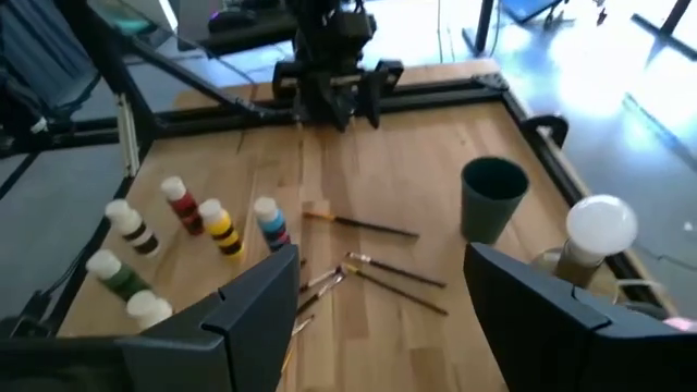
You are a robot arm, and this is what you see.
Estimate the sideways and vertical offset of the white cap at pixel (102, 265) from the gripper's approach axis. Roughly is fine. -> 30 cm to the left, 16 cm down
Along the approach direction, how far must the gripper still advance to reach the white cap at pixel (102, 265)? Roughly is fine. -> approx. 25 cm
